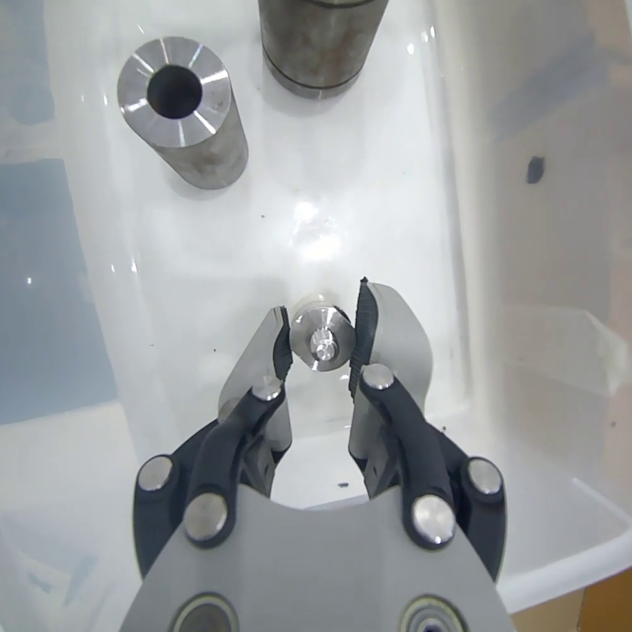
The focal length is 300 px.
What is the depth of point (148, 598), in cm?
4.5
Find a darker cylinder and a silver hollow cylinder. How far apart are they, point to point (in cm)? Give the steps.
Darker cylinder: at (318, 37), depth ≈ 10.8 cm
Silver hollow cylinder: at (180, 111), depth ≈ 10.8 cm
Gap across the image ≈ 5.8 cm
Depth gap = 10.8 − 10.8 = 0.0 cm
Straight-line distance = √(gap across the image² + depth gap²) = √(5.8² + 0.0²) = 5.8 cm
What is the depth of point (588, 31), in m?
0.082
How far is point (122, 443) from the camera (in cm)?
15.9
